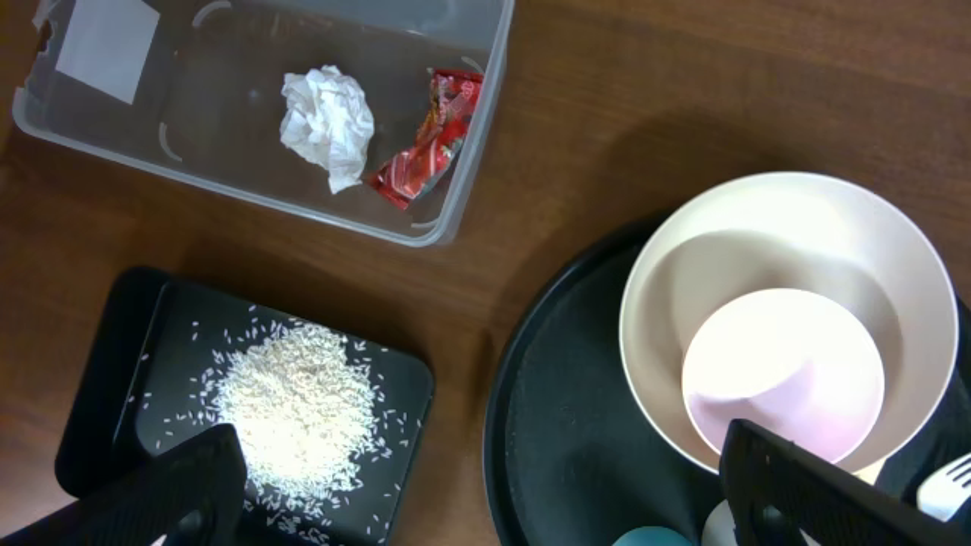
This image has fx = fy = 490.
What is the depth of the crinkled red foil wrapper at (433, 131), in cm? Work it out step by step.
Physical size ≈ 11.4 cm
Endpoints: (391, 201), (469, 72)
Size in the image = √((469 − 391)² + (201 − 72)²) = 151 px
Depth = focal length × physical size / size in the image = 490 × 11.4 / 151 = 37.0 cm
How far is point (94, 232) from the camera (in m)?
0.43
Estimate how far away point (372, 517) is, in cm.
38.4
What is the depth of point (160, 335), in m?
0.41
